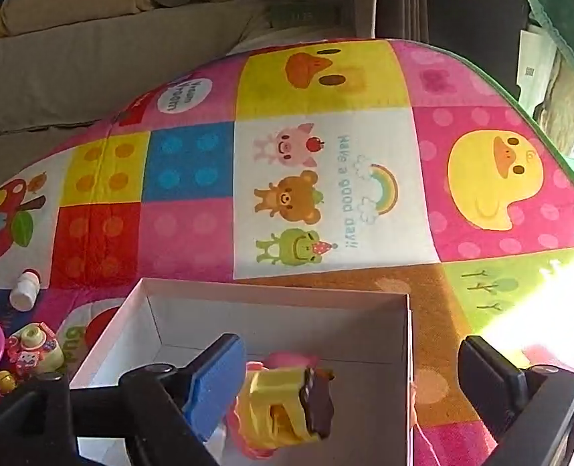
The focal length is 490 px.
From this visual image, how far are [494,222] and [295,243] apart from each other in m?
0.22

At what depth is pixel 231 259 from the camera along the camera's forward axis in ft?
1.65

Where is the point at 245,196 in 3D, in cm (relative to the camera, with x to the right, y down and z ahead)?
(-4.4, -3.8, 52.4)

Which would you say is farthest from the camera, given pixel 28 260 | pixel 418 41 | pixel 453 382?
pixel 418 41

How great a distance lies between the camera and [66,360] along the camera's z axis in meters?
0.39

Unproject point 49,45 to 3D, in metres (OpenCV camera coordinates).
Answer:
(-0.668, -0.504, 1.193)

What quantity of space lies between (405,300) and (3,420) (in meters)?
0.28

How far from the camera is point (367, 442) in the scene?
30.0 cm

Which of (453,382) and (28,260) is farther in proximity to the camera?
(28,260)

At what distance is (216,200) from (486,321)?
0.29m

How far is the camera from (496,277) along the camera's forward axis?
45.1 centimetres

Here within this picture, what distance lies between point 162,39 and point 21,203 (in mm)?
777

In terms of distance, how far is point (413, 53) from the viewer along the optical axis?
612 mm

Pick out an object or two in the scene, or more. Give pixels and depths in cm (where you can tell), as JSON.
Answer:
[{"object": "yellow toy", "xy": [284, 408]}, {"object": "small patterned toy", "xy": [33, 348], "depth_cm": 37.4}, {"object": "sofa", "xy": [10, 67], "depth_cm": 122.5}, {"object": "small white bottle", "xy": [25, 288], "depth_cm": 44.7}]

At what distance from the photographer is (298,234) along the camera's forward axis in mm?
509

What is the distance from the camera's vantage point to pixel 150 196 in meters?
0.53

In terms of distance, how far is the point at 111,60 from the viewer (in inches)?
46.83

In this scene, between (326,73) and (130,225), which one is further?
(326,73)
